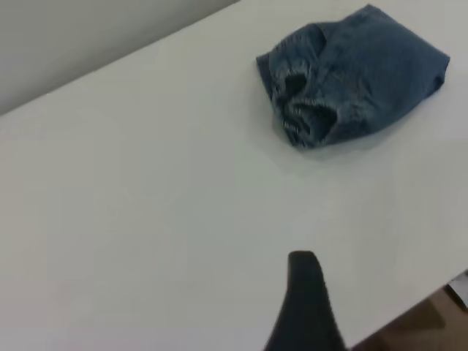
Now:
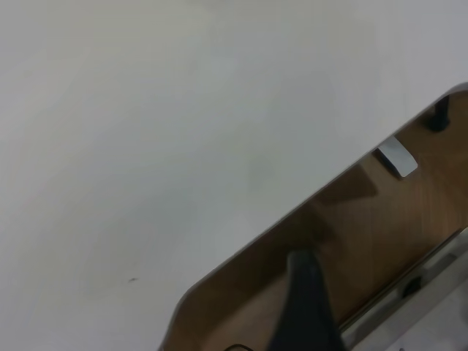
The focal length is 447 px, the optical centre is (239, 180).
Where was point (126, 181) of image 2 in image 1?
[233, 325]
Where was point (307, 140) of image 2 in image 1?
[381, 303]
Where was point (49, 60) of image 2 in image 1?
[180, 221]
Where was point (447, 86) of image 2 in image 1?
out of view
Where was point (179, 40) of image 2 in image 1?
[277, 210]
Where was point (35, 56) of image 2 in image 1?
[170, 217]
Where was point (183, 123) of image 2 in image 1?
[279, 279]
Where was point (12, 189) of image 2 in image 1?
[148, 324]
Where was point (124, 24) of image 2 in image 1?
[236, 195]
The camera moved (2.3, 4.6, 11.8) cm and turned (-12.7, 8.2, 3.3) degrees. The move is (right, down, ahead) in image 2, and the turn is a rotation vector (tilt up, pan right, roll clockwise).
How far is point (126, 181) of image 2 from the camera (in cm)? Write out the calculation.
Same point in image 1: (233, 325)
Lens distortion: small
Corrected for the turn = (233, 325) rotated by (12.7, -8.2, -3.3) degrees = (175, 224)
Shift in x = 175 - 126 = 49 px
Pixels from centre = 175 - 239 = -64 px
Depth = (focal length × move right - pixels from centre × move ahead) / shift = (447 × 2.3 - (-64) × 11.8) / 49 = (1028.1 - (-755.2)) / 49 = 1783.3 / 49 = 36.4 cm
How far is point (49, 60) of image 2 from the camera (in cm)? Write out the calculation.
Same point in image 1: (180, 221)
Lens distortion: small
Corrected for the turn = (180, 221) rotated by (12.7, -8.2, -3.3) degrees = (112, 126)
Shift in y = 126 - 60 = 66 px
Pixels from centre = 126 - 180 = -54 px
Depth = (focal length × move down - pixels from centre × move ahead) / shift = (447 × 4.6 - (-54) × 11.8) / 66 = (2056.2 - (-637.2)) / 66 = 2693.4 / 66 = 40.8 cm
